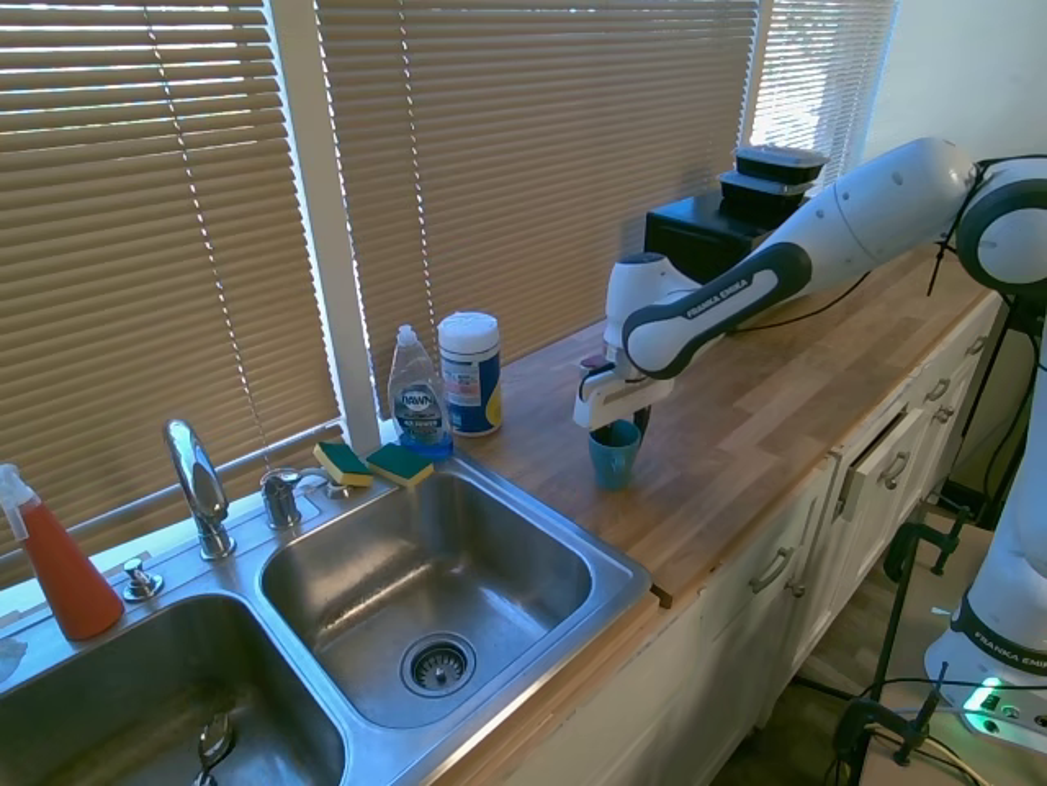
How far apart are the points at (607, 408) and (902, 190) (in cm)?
48.1
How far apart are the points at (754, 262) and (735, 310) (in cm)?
5.9
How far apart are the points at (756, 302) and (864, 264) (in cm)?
12.0
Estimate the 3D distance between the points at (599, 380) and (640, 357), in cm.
14.2
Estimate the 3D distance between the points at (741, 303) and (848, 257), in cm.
12.0
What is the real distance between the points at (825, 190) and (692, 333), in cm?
21.4
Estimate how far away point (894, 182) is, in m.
0.67
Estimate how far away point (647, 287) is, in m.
0.92
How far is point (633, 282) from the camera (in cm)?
92.0
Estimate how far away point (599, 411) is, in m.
0.99
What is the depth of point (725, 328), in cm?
78.9
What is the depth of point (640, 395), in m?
1.04
